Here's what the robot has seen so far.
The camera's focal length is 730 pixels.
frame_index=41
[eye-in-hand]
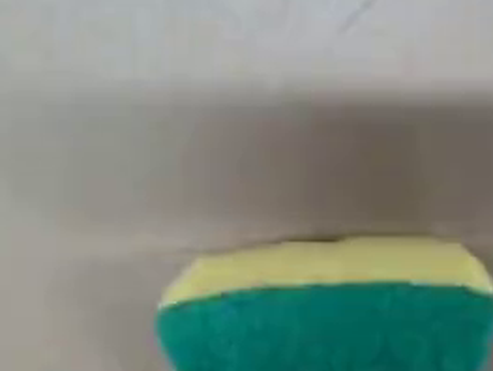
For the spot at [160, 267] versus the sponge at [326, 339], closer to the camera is the sponge at [326, 339].
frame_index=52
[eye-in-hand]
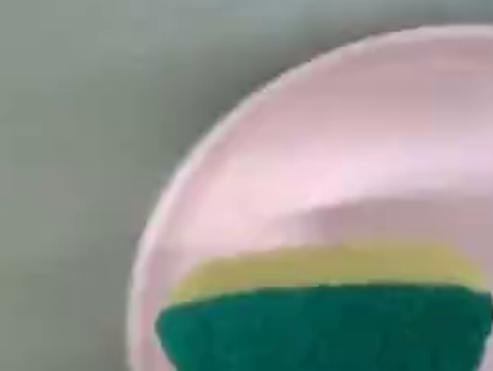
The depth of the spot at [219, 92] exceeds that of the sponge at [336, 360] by 10 centimeters.
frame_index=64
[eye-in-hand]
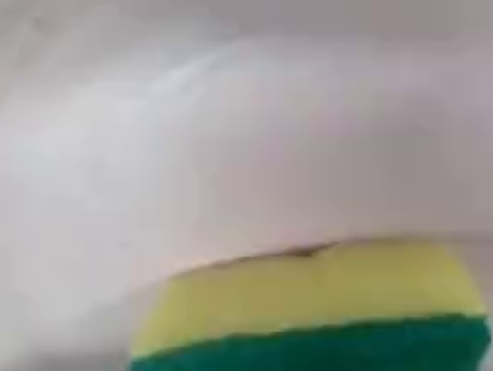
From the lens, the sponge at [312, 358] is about 13 centimeters away.
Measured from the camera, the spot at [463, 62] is 13 centimeters away.
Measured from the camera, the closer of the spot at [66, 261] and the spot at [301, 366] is the spot at [301, 366].
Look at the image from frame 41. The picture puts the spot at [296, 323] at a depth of 13 centimeters.
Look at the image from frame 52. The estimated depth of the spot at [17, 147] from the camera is 25 centimeters.
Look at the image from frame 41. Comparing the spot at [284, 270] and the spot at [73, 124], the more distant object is the spot at [73, 124].
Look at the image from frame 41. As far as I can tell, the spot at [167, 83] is 17 centimeters from the camera.
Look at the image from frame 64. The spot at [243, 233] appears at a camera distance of 15 centimeters.
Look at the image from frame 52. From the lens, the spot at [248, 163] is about 22 centimeters away.
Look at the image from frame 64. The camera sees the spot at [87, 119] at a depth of 15 centimeters.
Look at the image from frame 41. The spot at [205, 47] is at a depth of 17 centimeters.
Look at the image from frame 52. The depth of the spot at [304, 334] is 13 centimeters.
